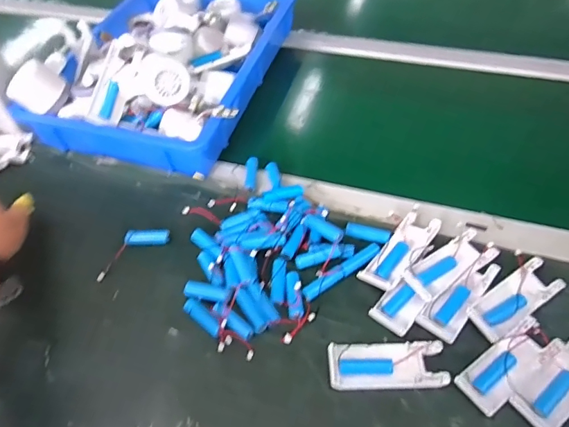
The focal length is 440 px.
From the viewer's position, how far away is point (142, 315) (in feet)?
1.501

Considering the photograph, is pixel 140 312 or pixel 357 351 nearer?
pixel 357 351

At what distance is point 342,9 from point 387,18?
0.108m

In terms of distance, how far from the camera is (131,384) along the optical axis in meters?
0.417

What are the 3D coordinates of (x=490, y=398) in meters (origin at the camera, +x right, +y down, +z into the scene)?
(0.181, 0.163, 0.390)

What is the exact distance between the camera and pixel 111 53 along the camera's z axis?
1.794ft

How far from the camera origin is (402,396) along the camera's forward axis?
0.400m

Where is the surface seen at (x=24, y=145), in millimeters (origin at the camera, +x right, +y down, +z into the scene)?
(-365, -96, 606)

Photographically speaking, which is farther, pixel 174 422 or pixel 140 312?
pixel 140 312

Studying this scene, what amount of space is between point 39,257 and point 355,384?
1.331ft

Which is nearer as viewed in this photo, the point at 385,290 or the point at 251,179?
the point at 385,290

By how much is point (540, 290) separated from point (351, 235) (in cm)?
19.7

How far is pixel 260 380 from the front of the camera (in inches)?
16.42

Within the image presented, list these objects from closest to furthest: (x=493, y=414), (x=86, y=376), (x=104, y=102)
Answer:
(x=493, y=414) → (x=86, y=376) → (x=104, y=102)

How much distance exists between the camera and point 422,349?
16.44 inches

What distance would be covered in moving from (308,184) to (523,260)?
256 millimetres

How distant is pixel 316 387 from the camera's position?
1.338ft

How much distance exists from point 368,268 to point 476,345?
0.413 feet

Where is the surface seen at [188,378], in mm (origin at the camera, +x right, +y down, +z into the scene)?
(-93, 159, 419)

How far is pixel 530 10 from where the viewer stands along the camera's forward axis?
94.4cm

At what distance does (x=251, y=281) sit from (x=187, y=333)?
84mm

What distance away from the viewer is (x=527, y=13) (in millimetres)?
947

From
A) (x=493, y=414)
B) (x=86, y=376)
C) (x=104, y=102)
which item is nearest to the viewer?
(x=493, y=414)
